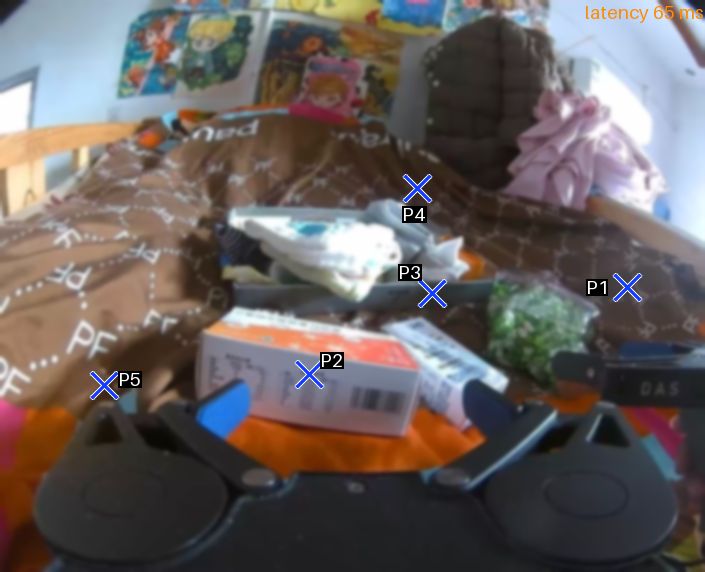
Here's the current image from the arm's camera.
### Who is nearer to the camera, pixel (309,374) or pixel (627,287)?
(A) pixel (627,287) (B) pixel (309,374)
(B) pixel (309,374)

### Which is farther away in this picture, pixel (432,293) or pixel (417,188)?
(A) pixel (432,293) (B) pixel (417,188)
(B) pixel (417,188)

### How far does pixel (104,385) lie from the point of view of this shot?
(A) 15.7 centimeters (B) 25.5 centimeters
(A) 15.7 centimeters

